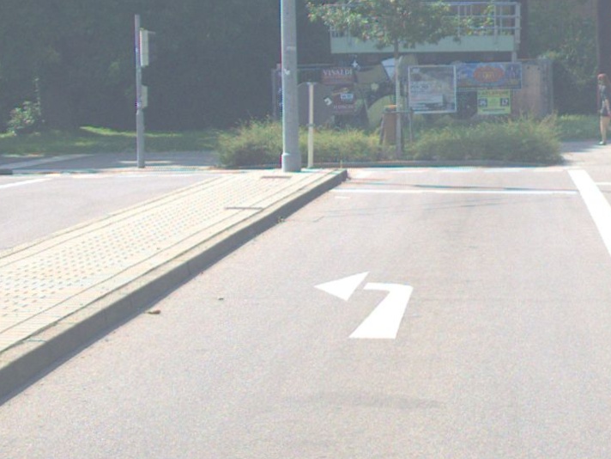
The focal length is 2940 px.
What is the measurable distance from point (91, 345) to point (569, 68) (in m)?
61.6

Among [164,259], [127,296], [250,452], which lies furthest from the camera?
[164,259]

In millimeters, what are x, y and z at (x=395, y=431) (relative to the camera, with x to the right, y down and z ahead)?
(371, 831, 12249)

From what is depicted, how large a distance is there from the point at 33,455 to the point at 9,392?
1598mm

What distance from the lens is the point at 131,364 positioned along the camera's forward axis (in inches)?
579

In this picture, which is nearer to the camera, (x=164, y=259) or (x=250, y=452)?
(x=250, y=452)

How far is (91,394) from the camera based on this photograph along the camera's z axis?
13.4 m

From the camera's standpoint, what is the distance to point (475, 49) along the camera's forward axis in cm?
7586

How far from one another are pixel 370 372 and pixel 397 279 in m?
5.67

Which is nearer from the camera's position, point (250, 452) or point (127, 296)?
point (250, 452)

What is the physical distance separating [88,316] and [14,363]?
2379 mm

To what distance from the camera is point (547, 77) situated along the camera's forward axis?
76043mm

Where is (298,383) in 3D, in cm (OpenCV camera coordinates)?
(-3, 72, 1384)

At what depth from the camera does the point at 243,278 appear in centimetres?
2013

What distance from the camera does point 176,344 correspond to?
618 inches

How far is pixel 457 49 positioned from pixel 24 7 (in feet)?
36.8

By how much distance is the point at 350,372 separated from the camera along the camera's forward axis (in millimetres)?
14413

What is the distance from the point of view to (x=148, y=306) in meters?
17.3

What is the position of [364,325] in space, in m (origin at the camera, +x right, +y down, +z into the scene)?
(0.34, 0.55, 17.05)

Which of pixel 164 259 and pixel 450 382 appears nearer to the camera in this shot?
pixel 450 382

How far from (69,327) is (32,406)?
236cm

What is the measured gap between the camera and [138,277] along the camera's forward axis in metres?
18.6

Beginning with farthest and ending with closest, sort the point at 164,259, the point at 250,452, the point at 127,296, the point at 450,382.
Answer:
1. the point at 164,259
2. the point at 127,296
3. the point at 450,382
4. the point at 250,452
